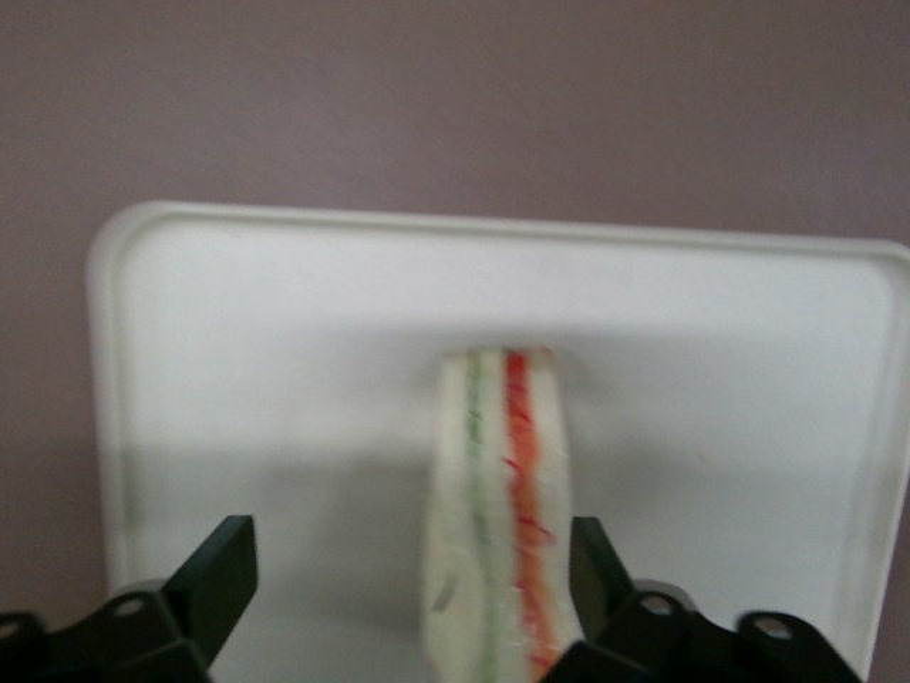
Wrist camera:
Operator: how far do I still have to push forward to be even with the tray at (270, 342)
a) 9.5 cm
b) 19.1 cm
Robot: a
Operator: State whether the tray appears left or right of the gripper.
a) right
b) left
Robot: b
